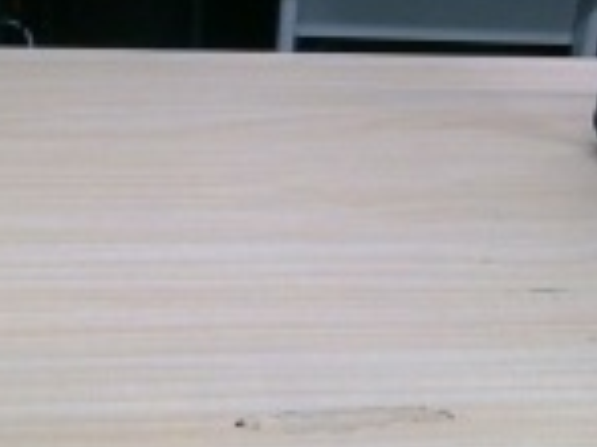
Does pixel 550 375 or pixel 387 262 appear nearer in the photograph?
pixel 550 375

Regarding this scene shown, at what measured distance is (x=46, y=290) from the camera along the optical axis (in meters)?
0.269

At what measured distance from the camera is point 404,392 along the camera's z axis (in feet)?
0.796

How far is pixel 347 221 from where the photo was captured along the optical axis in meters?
0.328

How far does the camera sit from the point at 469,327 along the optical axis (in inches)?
10.78

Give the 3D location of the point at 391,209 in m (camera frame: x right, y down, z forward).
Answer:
(0.035, -0.006, 0.340)

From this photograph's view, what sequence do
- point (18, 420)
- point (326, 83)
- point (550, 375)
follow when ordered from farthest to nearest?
point (326, 83)
point (550, 375)
point (18, 420)

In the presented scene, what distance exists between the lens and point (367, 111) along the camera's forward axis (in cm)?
42.6

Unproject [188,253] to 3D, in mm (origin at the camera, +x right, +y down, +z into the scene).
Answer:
(-37, 10, 297)

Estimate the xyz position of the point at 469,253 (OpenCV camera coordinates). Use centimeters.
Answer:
(5.9, 1.0, 31.5)

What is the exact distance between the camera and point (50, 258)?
0.287m

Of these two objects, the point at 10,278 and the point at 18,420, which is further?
the point at 10,278

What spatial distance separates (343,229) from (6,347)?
0.425 ft

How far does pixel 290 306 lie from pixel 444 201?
10.1cm

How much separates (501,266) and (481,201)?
4.9 centimetres

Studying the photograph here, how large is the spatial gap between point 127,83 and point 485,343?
242mm

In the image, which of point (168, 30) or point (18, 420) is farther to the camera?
point (168, 30)

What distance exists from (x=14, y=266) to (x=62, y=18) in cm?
160.8

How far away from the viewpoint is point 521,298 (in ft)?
0.960

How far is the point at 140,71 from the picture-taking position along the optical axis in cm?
45.1

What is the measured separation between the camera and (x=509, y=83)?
0.480 metres

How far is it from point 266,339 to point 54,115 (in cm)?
18.8

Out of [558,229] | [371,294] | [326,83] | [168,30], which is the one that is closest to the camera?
[371,294]
